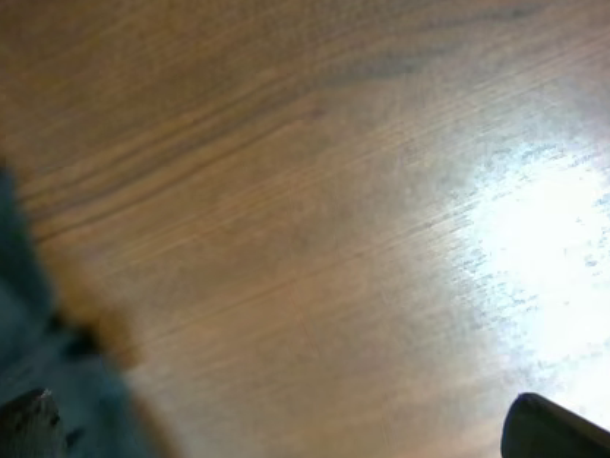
Prompt: I'd like the distance from the camera to the point at <209, 201>.
[1] 225 mm
[2] 109 mm
Response: [1]

Prompt: closest to cam between the point at <277, 397> and the point at <234, 103>?
[1] the point at <277, 397>
[2] the point at <234, 103>
Response: [2]

Prompt: Which is nearer to the camera, would you say: the point at <388, 448> or the point at <6, 306>?
[1] the point at <6, 306>
[2] the point at <388, 448>
Response: [1]

Prompt: the depth at the point at <553, 40>?
[1] 69 mm
[2] 121 mm
[3] 212 mm
Response: [3]

Prompt: Find the distance between the point at <31, 157> and the camera.
[1] 208 mm
[2] 140 mm
[3] 64 mm
[4] 95 mm
Response: [1]

